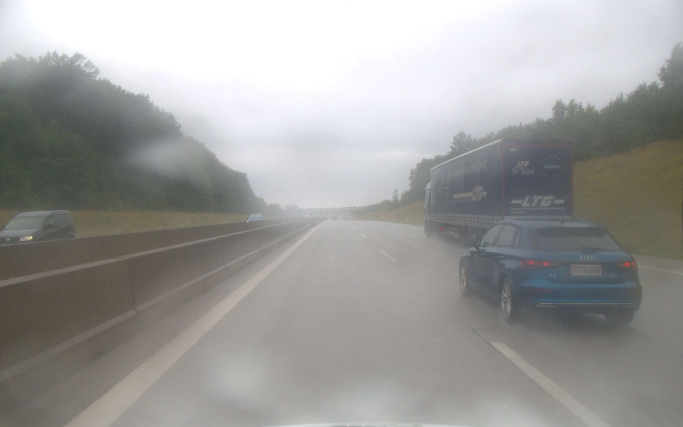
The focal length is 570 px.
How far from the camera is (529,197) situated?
19.3 m

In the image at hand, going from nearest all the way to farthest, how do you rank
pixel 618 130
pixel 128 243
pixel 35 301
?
pixel 35 301 → pixel 128 243 → pixel 618 130

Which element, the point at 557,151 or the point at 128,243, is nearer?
the point at 128,243

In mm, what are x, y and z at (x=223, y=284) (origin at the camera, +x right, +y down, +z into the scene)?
(-2524, 1450, 11769)

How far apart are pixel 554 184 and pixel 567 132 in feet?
5.71

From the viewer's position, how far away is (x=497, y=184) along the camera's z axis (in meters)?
19.5

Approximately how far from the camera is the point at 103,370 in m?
5.50

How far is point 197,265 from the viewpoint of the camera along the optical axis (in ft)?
35.0

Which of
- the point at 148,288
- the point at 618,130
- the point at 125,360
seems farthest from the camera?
the point at 618,130

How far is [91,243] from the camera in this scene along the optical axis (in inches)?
514

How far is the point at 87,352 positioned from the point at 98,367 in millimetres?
197

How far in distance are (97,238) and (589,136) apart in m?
15.5

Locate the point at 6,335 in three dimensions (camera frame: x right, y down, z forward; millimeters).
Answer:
(-2560, 896, 4322)

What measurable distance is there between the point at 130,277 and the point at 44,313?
82.9 inches

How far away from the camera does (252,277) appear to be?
43.1ft

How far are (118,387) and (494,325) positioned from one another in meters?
4.89

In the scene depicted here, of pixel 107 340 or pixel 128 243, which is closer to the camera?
pixel 107 340

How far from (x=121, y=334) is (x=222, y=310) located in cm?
256

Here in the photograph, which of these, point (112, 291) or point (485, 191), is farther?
point (485, 191)

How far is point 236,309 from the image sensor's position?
9196mm

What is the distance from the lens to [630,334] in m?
5.88

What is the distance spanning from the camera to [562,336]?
6032 millimetres

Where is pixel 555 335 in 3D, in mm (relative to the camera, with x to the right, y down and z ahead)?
(2273, 1302, 6264)
